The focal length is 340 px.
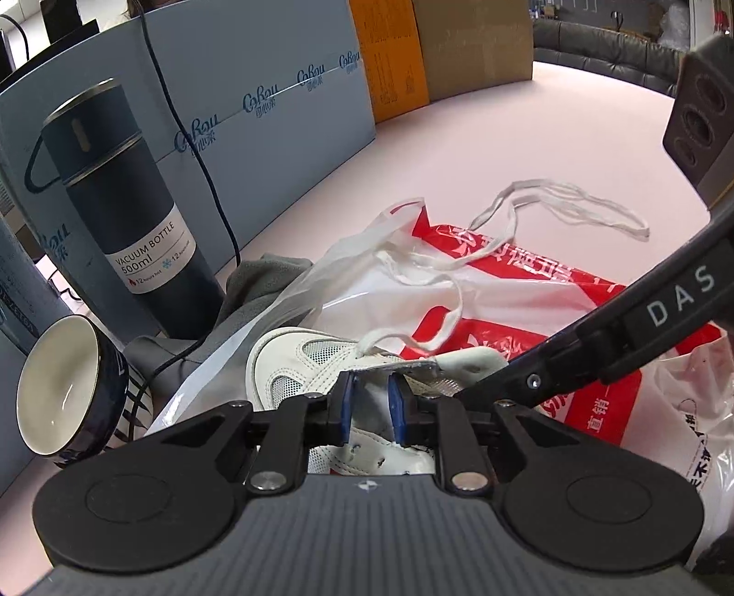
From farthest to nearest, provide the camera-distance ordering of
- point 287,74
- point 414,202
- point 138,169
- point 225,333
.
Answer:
point 287,74 → point 414,202 → point 225,333 → point 138,169

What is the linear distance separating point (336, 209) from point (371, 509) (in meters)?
0.364

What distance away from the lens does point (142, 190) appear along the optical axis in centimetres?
17.8

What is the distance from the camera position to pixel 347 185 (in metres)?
0.421

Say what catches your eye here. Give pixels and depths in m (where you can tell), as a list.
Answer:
- black cable (200, 161)
- white mesh sneaker (293, 361)
- pink table (550, 114): 0.514 m
- dark vacuum bottle (133, 220): 0.179 m
- tipped cup (60, 390)
- red-and-white plastic bag (527, 284): 0.228 m

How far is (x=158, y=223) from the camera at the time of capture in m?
0.194

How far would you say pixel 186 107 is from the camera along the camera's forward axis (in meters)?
0.247

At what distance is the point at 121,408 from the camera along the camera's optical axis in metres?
0.180

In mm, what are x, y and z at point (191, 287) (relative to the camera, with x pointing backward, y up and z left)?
(-234, 9, 132)

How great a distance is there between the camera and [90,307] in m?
0.227

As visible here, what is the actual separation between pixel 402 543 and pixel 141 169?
23.2 cm

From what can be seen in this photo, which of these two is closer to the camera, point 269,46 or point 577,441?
point 577,441

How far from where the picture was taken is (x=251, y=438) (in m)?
0.089

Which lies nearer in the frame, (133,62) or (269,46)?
(133,62)

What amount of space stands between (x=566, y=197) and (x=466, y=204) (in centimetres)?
11.7

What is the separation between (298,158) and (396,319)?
26.2cm

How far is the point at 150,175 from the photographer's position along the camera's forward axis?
18.2cm

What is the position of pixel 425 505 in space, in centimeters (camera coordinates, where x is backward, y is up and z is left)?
(-5.0, -3.5, -1.0)
